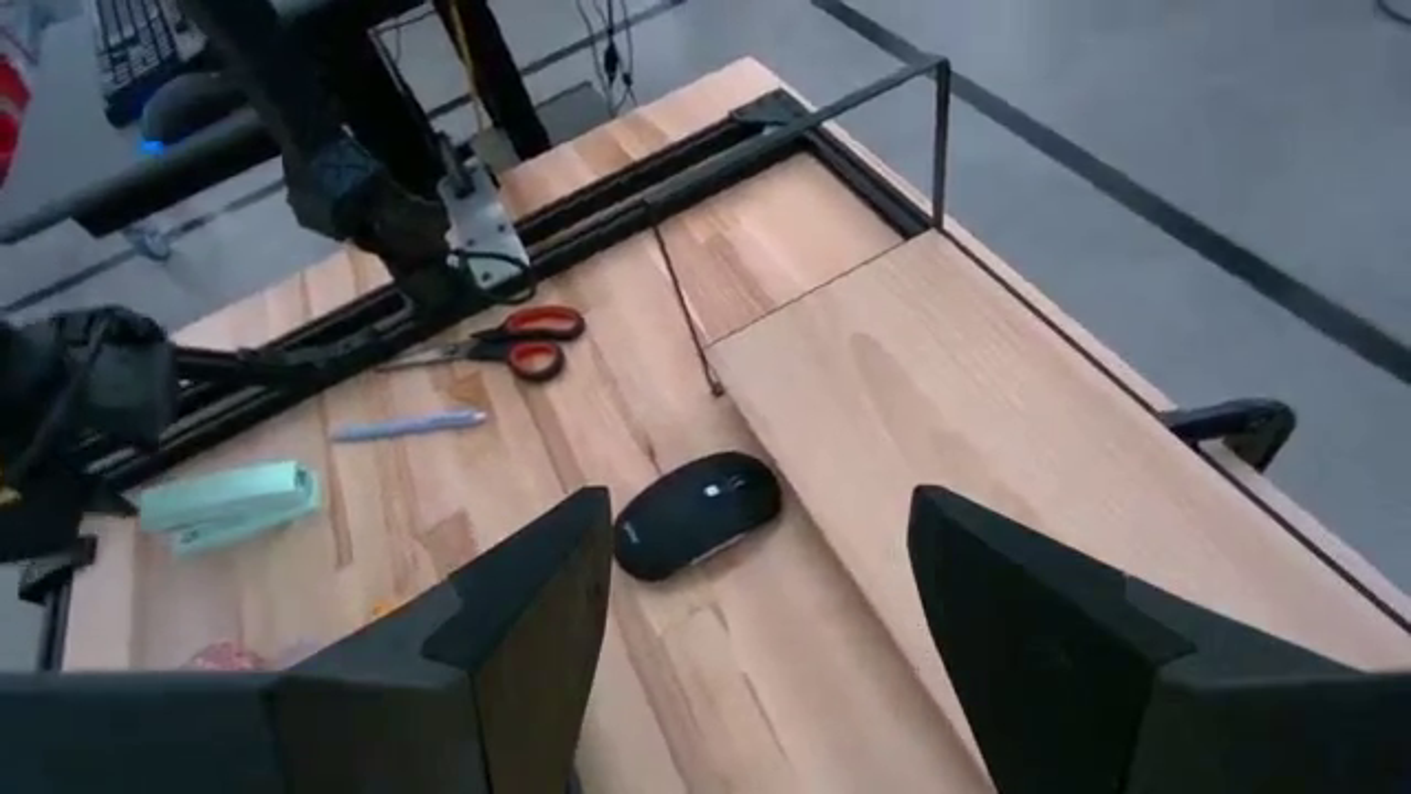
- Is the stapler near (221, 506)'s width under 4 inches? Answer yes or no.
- Yes
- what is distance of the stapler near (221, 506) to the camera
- Approximately 0.538 meters.
